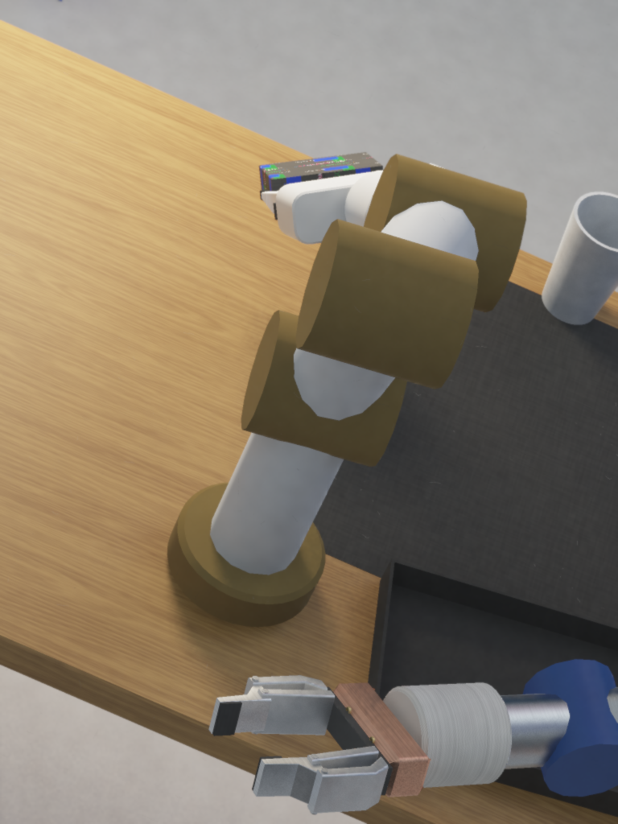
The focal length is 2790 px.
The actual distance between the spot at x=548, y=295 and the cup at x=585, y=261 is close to 0.2 ft.
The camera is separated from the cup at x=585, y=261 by 7.4 ft.
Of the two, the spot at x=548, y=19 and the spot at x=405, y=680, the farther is the spot at x=548, y=19.
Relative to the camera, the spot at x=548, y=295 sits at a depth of 7.6 ft.
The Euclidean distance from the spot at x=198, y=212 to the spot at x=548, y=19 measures 5.5 ft.
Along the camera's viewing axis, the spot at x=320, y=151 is 11.5 ft out.
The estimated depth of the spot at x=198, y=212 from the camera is 7.4 ft.
